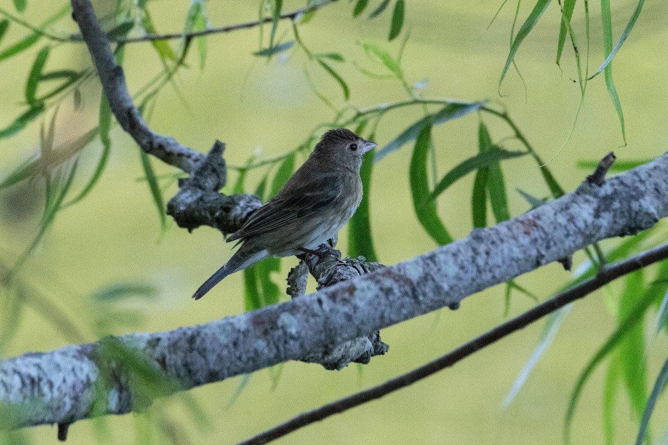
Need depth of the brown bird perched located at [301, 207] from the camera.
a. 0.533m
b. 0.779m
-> a
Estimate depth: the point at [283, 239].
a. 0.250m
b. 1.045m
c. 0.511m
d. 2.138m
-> c
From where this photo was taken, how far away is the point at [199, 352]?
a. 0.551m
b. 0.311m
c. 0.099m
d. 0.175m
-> b
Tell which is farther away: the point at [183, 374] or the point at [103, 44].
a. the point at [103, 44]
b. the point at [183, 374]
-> a
